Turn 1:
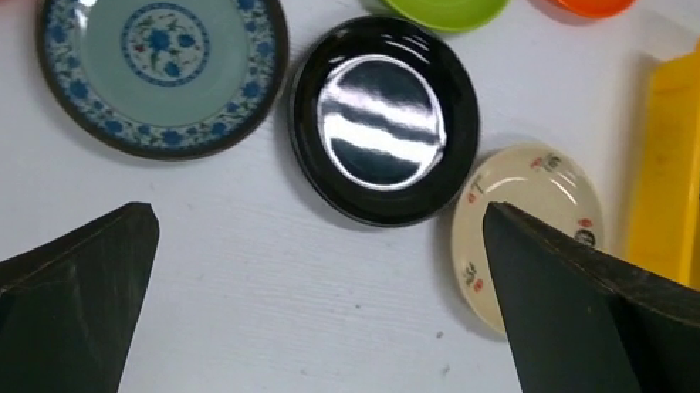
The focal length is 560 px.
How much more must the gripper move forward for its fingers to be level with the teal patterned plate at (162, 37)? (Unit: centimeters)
20
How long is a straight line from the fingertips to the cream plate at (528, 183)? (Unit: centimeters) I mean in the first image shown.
34
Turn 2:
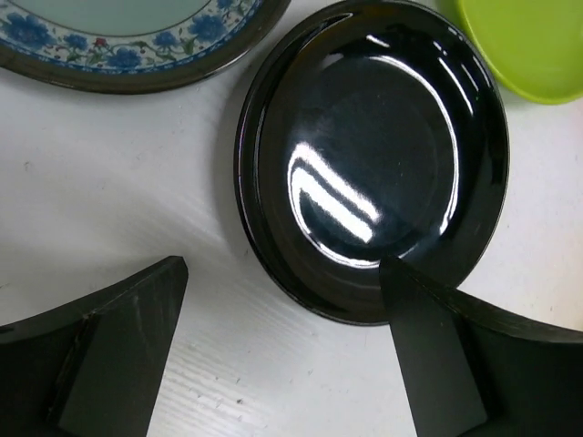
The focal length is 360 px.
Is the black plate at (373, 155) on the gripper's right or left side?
right
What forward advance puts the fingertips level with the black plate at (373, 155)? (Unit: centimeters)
6
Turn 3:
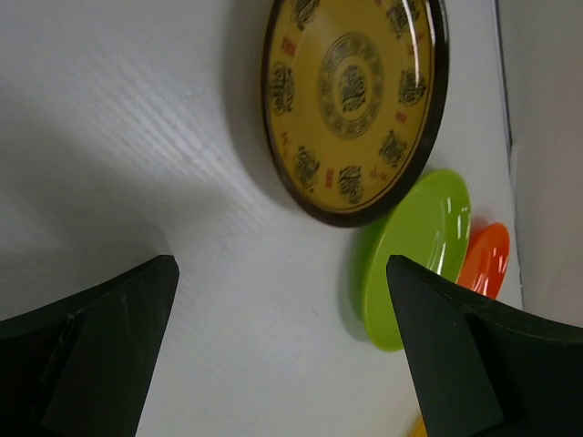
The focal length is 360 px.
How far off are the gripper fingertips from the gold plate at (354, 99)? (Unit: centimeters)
10
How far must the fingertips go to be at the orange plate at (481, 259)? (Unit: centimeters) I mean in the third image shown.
33
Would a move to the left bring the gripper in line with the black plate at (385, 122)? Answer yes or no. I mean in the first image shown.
no
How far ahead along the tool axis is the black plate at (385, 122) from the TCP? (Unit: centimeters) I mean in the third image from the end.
19
